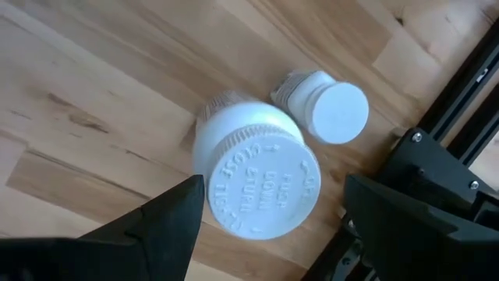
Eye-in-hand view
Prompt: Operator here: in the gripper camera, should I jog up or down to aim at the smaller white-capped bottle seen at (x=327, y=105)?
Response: up

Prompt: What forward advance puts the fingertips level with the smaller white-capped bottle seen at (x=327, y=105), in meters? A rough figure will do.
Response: 0.06 m

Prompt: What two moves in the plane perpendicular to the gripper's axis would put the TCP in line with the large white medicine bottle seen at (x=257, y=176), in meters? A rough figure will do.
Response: left 0.01 m; up 0.01 m

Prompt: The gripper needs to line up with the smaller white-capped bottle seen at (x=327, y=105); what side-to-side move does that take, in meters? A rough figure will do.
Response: right 0.03 m

